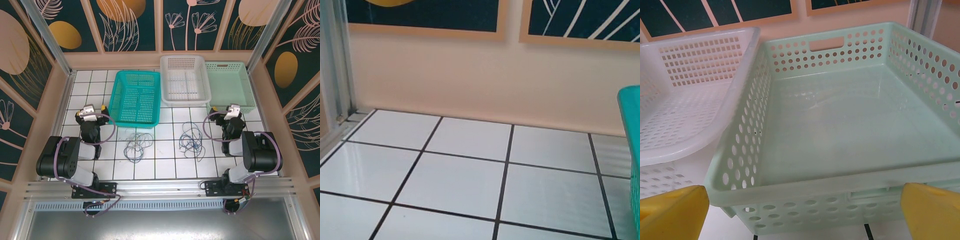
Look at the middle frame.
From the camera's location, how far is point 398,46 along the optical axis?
1.657ft

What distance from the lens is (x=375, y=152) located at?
39.8 centimetres

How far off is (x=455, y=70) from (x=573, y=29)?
0.166 m

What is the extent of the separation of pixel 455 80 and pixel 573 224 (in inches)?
11.12

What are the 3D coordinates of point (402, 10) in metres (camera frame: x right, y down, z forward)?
(-0.108, -0.150, 0.484)

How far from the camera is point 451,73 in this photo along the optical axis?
20.01 inches

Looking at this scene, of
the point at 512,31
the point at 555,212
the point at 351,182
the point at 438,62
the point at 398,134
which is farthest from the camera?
the point at 438,62

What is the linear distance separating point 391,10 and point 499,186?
296 mm

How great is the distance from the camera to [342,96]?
0.527m

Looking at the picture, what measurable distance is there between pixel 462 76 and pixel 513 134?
4.76 inches

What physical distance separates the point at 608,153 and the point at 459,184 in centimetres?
19.1

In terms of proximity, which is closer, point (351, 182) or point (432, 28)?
point (351, 182)

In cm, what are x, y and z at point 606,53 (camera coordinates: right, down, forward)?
(16.1, -8.4, 46.6)

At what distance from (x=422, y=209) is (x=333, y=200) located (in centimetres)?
8.9

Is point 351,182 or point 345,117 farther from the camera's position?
point 345,117

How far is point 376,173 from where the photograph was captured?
0.359m

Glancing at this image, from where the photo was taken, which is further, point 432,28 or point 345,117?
point 345,117

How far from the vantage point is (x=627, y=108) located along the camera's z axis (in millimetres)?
279

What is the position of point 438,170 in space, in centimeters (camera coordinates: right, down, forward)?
(-4.5, 5.5, 36.9)

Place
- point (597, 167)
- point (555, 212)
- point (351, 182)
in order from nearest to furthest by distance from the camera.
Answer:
1. point (555, 212)
2. point (351, 182)
3. point (597, 167)

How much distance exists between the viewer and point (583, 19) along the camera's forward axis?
454 mm

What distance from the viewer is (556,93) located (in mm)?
496

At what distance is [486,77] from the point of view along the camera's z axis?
50.3 centimetres
